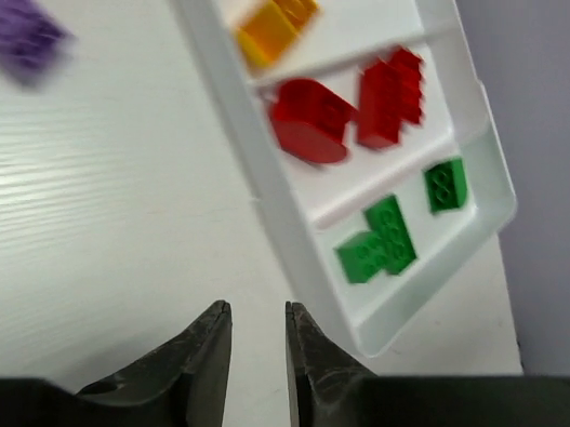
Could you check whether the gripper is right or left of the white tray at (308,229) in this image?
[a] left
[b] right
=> a
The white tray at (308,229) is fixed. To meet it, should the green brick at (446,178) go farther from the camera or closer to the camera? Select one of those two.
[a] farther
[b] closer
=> b
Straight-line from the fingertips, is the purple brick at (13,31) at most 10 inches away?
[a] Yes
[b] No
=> a
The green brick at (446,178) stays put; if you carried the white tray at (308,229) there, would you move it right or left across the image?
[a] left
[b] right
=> b
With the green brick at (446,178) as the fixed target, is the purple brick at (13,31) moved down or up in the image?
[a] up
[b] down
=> b
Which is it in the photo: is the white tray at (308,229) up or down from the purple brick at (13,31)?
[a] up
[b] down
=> b
